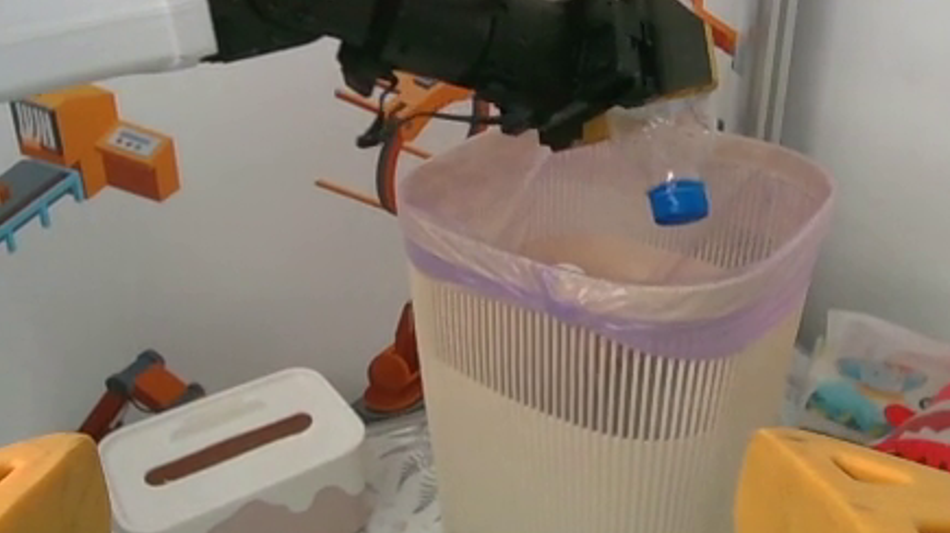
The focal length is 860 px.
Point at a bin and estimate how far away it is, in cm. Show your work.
Location: (612, 470)
Edge pixels: (416, 324), (779, 415)
Size in the image = sqrt((779 - 416)^2 + (415 - 324)^2) = 374 px
Actual size ≈ 23.3 cm
Distance = focal length * actual size / size in the image = 860 * 23.3 / 374 = 53.6 cm
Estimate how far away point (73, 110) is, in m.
0.677
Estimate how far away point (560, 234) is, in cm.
70.0
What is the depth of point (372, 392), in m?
0.867
